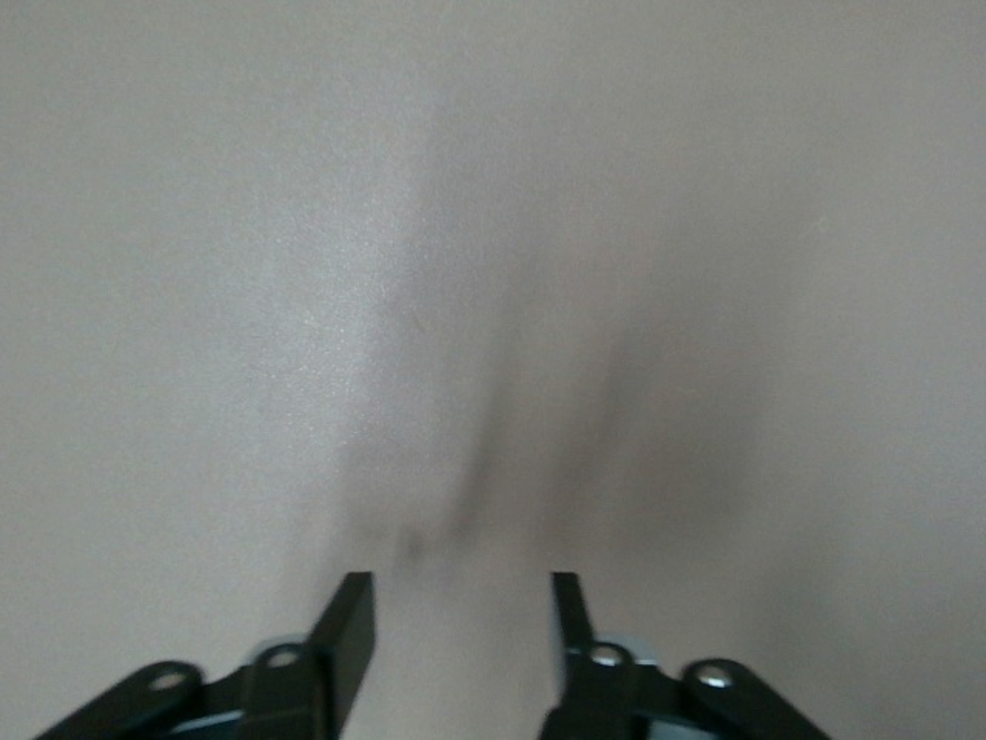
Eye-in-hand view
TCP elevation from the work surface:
3.1 centimeters
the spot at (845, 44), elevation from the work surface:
0.0 centimeters
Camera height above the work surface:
19.2 centimeters
